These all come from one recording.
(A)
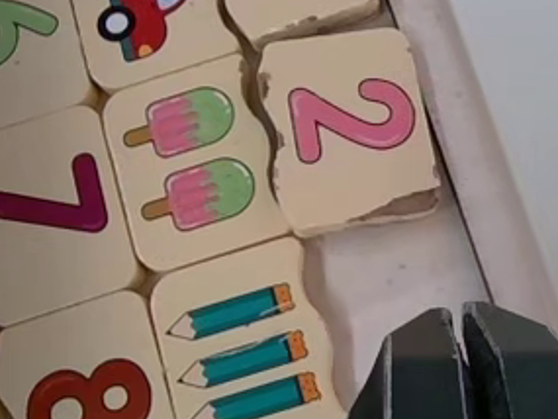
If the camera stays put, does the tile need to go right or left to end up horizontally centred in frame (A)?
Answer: Right
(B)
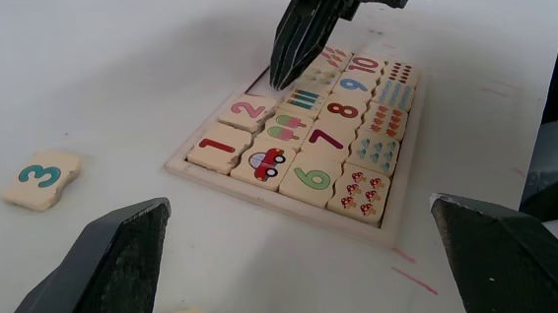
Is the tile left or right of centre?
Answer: Left
